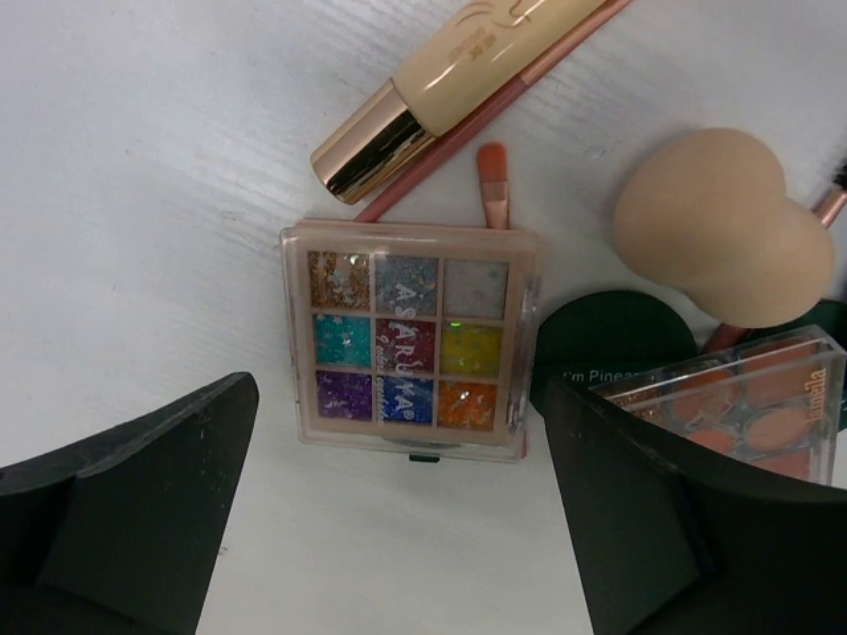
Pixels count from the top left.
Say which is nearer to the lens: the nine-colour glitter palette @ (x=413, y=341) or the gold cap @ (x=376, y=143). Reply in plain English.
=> Between the nine-colour glitter palette @ (x=413, y=341) and the gold cap @ (x=376, y=143), the lens is nearest to the gold cap.
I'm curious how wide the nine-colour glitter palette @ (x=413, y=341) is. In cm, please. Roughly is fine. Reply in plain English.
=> The width of the nine-colour glitter palette @ (x=413, y=341) is 7 cm.
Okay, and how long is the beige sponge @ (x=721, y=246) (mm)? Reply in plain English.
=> The overall length of the beige sponge @ (x=721, y=246) works out to 53 mm.
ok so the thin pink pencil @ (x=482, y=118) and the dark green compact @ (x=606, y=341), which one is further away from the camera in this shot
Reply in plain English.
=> In terms of distance to the camera, between the thin pink pencil @ (x=482, y=118) and the dark green compact @ (x=606, y=341) the larger belongs to the dark green compact.
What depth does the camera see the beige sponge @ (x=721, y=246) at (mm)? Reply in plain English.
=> The beige sponge @ (x=721, y=246) sits 113 mm from the camera.
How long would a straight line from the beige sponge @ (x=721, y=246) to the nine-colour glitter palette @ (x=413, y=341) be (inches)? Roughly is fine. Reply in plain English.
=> The distance from the beige sponge @ (x=721, y=246) to the nine-colour glitter palette @ (x=413, y=341) is 3 in.
